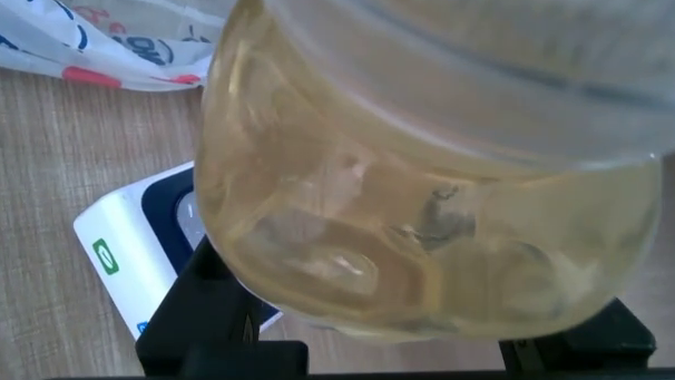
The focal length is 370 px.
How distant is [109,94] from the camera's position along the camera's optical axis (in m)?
0.22

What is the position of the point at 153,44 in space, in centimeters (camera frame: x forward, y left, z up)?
(24.5, 12.6, 10.0)

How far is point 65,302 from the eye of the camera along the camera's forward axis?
179 millimetres

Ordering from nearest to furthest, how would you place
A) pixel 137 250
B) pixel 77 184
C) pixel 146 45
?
pixel 137 250 < pixel 77 184 < pixel 146 45

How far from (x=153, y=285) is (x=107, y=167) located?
91mm

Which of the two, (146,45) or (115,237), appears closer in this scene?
(115,237)

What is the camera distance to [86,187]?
19.9 cm

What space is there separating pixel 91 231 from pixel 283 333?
13.4 centimetres

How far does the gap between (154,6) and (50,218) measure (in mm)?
165

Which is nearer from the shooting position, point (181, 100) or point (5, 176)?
point (5, 176)

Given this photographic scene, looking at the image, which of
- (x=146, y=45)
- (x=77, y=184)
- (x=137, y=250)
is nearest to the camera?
(x=137, y=250)

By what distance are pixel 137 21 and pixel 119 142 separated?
0.09 metres

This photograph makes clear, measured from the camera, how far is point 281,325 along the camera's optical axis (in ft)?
0.81

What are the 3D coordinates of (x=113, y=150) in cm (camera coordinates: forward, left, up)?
(21.5, 13.4, 2.3)

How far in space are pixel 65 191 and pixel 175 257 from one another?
0.08 metres

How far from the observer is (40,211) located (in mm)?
182

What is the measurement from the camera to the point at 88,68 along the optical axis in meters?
0.18

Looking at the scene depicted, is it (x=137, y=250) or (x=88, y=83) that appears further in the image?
(x=88, y=83)

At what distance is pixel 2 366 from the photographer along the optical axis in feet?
0.52

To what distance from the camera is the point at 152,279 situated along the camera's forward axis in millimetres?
161

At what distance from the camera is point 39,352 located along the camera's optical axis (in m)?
0.17

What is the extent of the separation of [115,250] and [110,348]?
5.9cm

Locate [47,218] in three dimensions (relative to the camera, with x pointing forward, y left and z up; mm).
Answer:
(183, 149, -15)
